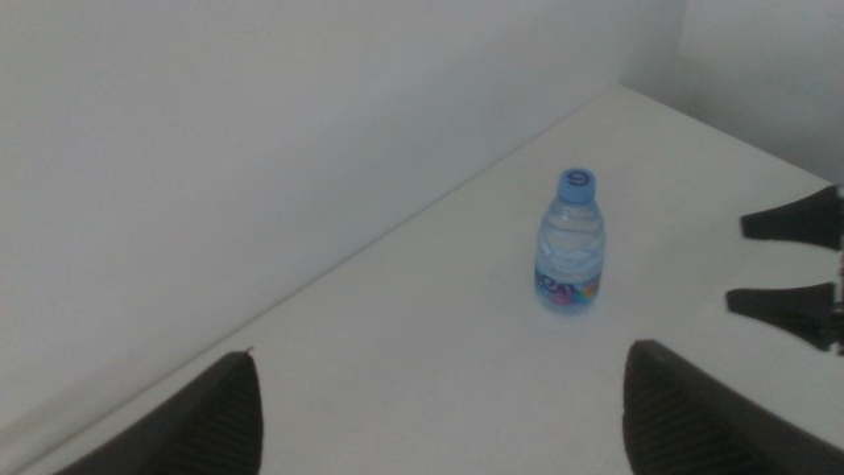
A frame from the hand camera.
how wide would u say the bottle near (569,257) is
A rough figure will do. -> about 6 centimetres
